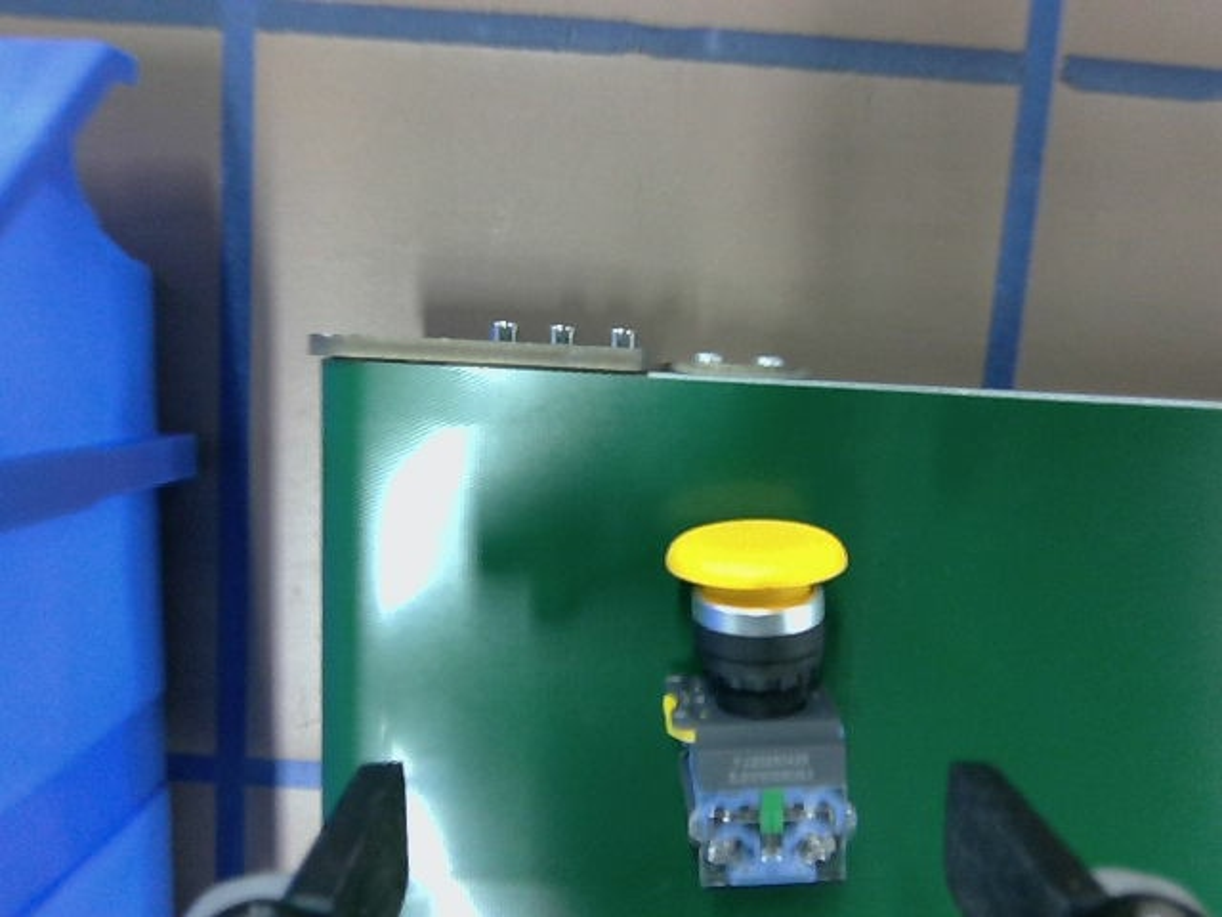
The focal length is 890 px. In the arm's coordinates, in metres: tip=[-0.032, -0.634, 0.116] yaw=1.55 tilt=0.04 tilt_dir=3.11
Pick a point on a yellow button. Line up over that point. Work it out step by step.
Yellow button: at (739, 554)
Going straight down, the gripper lands at: (667, 674)
Gap right in the picture ≈ 0.017 m
Gap up in the picture ≈ 0.031 m
Picture right, in the arm's axes = (cos(yaw), sin(yaw)) = (cos(1.55), sin(1.55)) = (0.021, 1.000)
Picture up, in the arm's axes = (-sin(yaw), cos(yaw)) = (-1.000, 0.021)
Move = gap right × picture right + gap up × picture up = 0.017 × (0.021, 1.000) + 0.031 × (-1.000, 0.021) = (-0.031, 0.018) m
New position = tip + move = (-0.032, -0.634) + (-0.031, 0.018) = (-0.063, -0.616) m
Length of the move = √((-0.031)² + 0.018²) = 0.036 m
Lined up before the move (within 0.02 m)? 0.036 ≥ 0.02, so no
